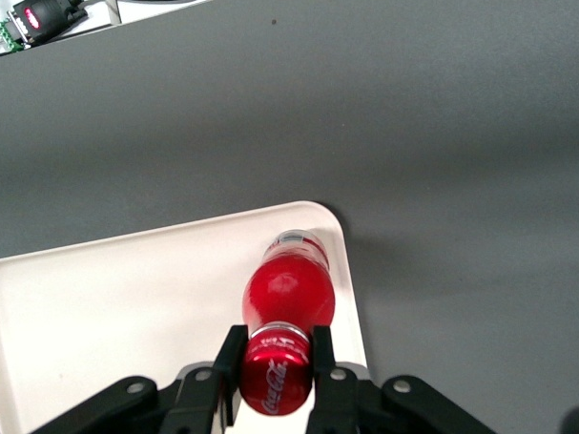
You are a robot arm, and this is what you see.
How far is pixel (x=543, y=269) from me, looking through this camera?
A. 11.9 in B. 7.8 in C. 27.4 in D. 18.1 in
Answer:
A. 11.9 in
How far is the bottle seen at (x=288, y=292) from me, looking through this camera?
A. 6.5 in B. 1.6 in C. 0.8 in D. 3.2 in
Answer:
A. 6.5 in
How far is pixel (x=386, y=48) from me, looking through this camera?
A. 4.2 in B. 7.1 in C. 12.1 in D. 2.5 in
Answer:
C. 12.1 in
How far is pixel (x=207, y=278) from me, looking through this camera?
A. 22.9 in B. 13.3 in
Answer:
B. 13.3 in
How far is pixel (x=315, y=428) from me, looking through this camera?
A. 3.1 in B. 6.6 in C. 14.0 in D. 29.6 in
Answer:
A. 3.1 in
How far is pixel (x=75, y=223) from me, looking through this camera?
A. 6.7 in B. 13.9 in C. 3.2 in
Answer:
B. 13.9 in
